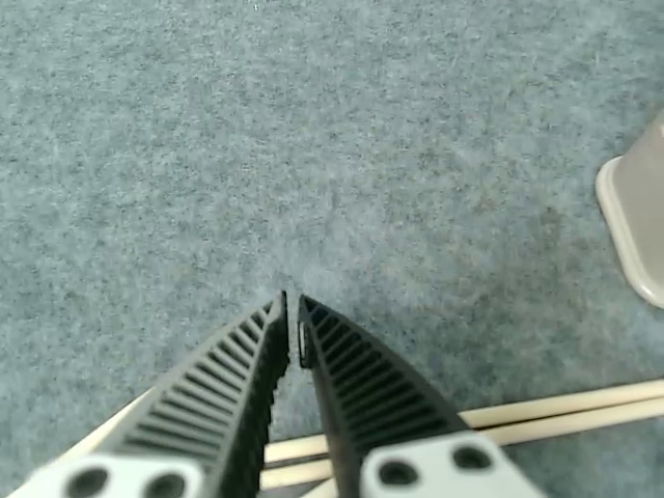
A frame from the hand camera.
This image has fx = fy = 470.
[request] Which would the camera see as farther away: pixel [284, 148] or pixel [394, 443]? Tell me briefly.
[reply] Pixel [284, 148] is further away.
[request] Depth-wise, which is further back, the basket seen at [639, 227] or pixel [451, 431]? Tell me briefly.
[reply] The basket seen at [639, 227] is deeper.
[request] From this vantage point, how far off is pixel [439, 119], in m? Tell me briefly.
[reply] Estimated at 0.223 meters.
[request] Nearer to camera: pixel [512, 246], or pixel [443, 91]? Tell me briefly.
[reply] Closer: pixel [512, 246]
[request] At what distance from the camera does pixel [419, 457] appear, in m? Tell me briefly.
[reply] I'd estimate 0.071 meters.
